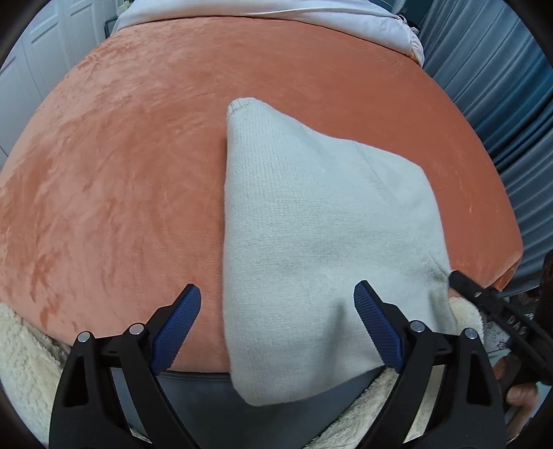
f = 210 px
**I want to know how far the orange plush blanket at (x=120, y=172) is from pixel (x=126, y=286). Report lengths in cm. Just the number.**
14.4

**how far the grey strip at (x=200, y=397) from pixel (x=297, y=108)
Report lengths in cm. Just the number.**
45.9

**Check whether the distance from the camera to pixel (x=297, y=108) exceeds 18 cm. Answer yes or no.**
Yes.

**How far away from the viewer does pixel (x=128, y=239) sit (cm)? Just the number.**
18.7

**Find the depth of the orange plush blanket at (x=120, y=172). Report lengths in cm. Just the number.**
21.3

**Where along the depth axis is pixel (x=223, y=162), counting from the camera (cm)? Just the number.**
24.9

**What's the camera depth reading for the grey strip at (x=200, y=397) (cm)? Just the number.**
15.7

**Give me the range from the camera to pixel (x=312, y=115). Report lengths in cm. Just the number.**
35.5

